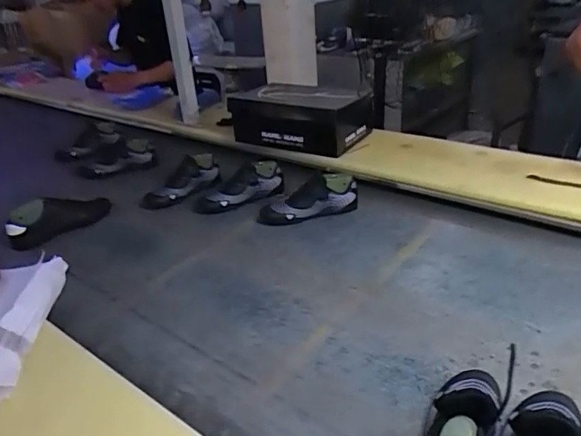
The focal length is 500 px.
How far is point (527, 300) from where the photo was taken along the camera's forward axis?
86.2 cm

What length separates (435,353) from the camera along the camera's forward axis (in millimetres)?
751

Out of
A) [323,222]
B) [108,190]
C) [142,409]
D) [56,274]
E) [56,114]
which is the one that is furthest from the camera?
[56,114]

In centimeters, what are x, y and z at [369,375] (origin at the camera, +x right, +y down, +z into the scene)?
(11.6, 23.0, 72.9)

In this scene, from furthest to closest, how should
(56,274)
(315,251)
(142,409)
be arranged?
(315,251), (56,274), (142,409)

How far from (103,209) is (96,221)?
0.038 metres

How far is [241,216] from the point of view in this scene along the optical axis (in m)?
1.149

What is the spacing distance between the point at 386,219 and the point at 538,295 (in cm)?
35.7

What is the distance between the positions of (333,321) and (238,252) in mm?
286

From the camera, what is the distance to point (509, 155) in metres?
1.262

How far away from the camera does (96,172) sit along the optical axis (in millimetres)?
1388

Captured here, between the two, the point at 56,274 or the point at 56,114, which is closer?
the point at 56,274

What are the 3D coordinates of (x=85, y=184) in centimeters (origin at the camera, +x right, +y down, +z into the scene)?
(-58.4, -9.5, 141.0)

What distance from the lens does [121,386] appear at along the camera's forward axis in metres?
0.650

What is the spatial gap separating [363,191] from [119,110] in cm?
112.9

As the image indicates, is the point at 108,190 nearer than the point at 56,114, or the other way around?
the point at 108,190

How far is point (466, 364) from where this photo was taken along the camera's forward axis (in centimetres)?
73.2

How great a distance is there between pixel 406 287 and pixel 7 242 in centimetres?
89.5

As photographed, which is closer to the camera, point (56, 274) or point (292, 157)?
point (56, 274)

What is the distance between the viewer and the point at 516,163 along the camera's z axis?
122.8 centimetres

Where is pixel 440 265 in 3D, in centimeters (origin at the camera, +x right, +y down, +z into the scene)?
(28.7, 9.0, 96.0)

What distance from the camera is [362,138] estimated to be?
140.7 cm

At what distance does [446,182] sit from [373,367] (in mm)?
609
